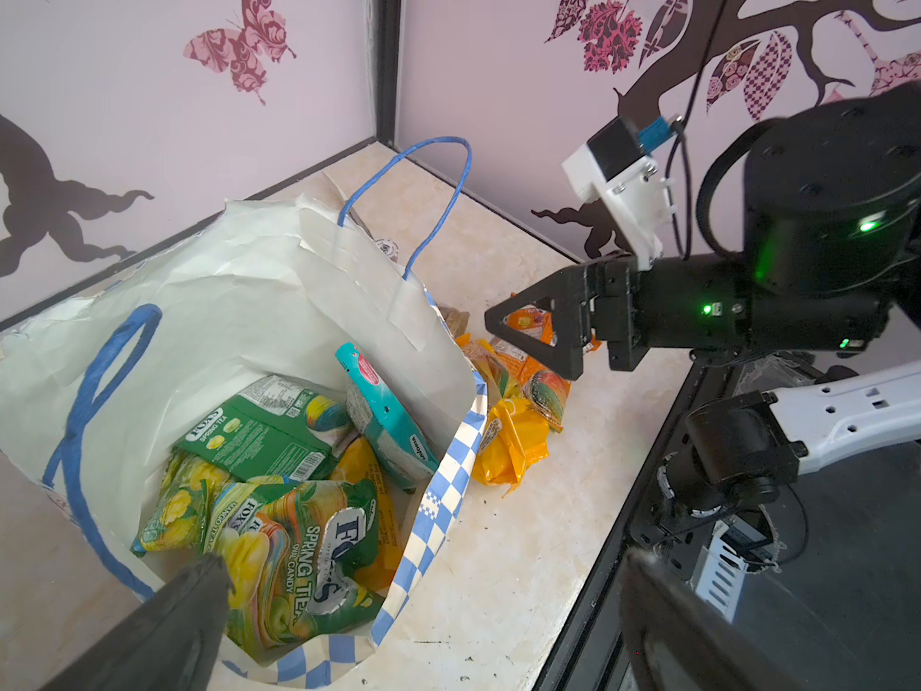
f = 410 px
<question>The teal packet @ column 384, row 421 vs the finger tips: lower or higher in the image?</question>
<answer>higher</answer>
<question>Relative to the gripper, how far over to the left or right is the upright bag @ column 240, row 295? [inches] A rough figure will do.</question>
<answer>left by 6 in</answer>
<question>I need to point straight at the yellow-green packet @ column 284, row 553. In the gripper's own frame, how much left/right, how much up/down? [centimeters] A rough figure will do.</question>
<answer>left by 10 cm and down by 19 cm</answer>
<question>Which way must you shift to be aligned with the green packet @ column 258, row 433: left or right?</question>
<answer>left</answer>
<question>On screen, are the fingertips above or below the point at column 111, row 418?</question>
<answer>below</answer>
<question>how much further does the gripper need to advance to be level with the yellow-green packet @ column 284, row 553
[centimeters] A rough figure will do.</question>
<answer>15 cm</answer>
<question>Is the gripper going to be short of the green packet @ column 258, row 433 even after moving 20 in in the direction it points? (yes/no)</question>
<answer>no</answer>
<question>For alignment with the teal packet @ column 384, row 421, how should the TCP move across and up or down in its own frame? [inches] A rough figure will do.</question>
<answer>left by 1 in and down by 5 in</answer>
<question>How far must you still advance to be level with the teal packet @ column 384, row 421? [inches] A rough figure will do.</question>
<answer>9 in</answer>
